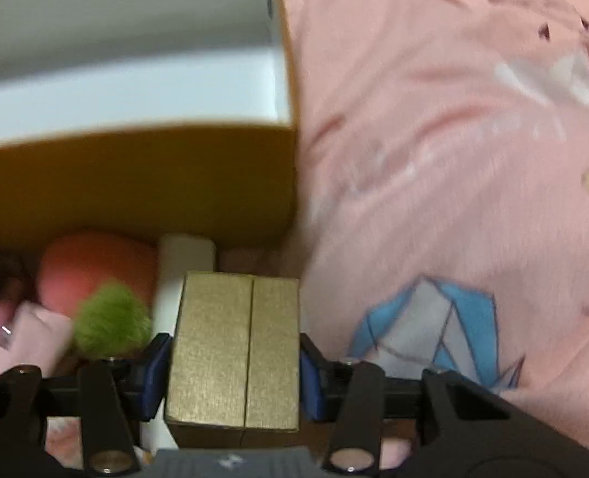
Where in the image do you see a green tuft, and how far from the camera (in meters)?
(111, 315), 0.191 meters

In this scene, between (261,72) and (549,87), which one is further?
(261,72)

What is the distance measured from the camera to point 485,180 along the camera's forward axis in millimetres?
140

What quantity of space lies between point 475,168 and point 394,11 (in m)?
0.21

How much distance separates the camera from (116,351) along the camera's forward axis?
0.640 ft

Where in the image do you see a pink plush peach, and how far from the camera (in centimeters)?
[97, 271], 20.0 centimeters

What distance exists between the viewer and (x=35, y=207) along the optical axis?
189 mm

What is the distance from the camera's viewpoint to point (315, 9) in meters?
0.31

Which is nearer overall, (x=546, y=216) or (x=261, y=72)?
(x=546, y=216)

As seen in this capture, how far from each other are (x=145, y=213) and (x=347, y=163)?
107mm

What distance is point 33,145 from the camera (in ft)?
0.48

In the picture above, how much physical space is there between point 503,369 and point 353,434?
0.198ft

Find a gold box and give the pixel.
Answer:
(240, 342)

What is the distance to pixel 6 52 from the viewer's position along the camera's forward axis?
0.30m

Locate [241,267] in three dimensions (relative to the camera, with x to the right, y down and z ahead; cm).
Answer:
(-3.2, 1.7, 24.4)

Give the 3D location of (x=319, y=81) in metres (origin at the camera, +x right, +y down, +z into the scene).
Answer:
(0.020, -0.108, 0.267)

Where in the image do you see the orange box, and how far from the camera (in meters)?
[75, 189], 0.179 meters

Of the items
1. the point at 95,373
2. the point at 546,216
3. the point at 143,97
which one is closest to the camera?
the point at 95,373

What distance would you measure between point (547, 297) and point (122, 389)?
0.12 m

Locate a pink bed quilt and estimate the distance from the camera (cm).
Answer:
(486,123), 16.6 cm

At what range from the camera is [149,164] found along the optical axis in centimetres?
16.8

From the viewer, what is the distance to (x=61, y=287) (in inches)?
7.76

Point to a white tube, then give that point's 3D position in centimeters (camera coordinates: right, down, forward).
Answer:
(185, 255), at (-6.1, 0.9, 22.3)
